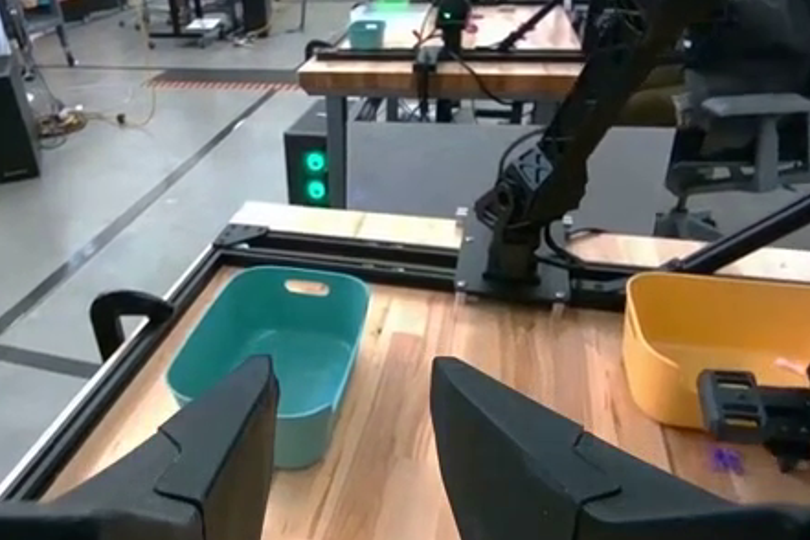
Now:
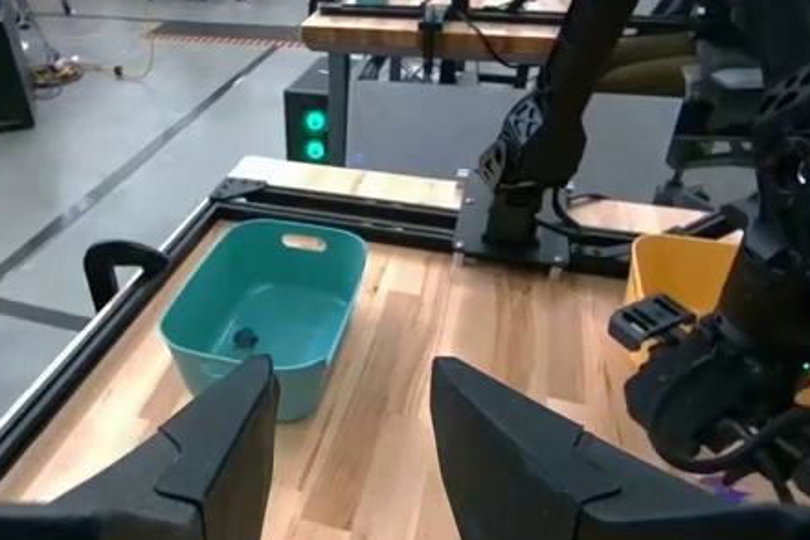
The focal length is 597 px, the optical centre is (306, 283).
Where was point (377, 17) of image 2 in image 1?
[372, 60]
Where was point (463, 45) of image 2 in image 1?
[457, 84]
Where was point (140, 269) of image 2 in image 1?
[146, 318]
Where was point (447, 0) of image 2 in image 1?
[439, 42]
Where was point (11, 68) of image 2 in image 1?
[17, 120]
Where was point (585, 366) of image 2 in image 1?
[591, 403]
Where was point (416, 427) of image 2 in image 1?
[424, 470]
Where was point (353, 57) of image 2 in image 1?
[350, 100]
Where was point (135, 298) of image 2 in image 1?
[141, 346]
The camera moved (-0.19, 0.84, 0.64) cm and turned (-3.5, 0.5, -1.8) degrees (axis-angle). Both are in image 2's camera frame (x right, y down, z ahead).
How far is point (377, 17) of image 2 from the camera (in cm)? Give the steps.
Same point in image 1: (372, 60)
Lens distortion: small
Corrected for the turn = (372, 60) rotated by (3.5, -0.5, 1.8) degrees = (376, 20)
Parallax in y = 20 - 17 = 3 px, too small to triangulate
Depth by eye ~ 170.3 cm
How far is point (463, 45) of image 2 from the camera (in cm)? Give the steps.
Same point in image 1: (457, 84)
Lens distortion: small
Corrected for the turn = (457, 84) rotated by (3.5, -0.5, 1.8) degrees = (462, 48)
Parallax in y = 48 - 45 = 3 px, too small to triangulate
Depth by eye ~ 156.0 cm
